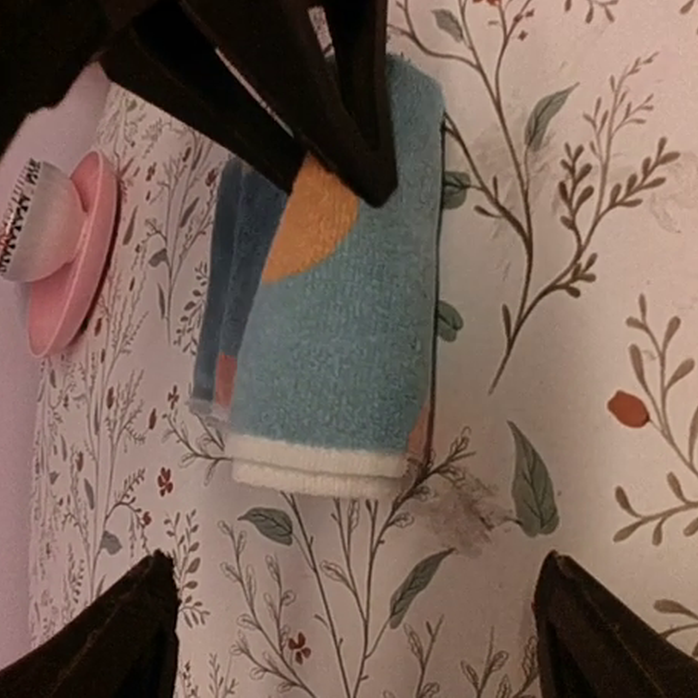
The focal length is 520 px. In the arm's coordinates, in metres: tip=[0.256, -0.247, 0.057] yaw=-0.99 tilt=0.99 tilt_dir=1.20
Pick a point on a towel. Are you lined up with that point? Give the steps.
Towel: at (331, 400)
Going straight down, the gripper lands at: (488, 553)
Offset right in the picture ≈ -0.016 m
Offset up in the picture ≈ 0.041 m
Picture right, in the arm's axes = (cos(yaw), sin(yaw)) = (cos(-0.99), sin(-0.99)) = (0.549, -0.836)
Picture up, in the arm's axes = (-sin(yaw), cos(yaw)) = (0.836, 0.549)
Move = offset right × picture right + offset up × picture up = -0.016 × (0.549, -0.836) + 0.041 × (0.836, 0.549) = (0.025, 0.036) m
Goal = tip + move = (0.256, -0.247) + (0.025, 0.036) = (0.281, -0.211) m
Distance to move = √(0.025² + 0.036²) = 0.044 m
Lined up (within 0.02 m)? 0.044 ≥ 0.02, so no
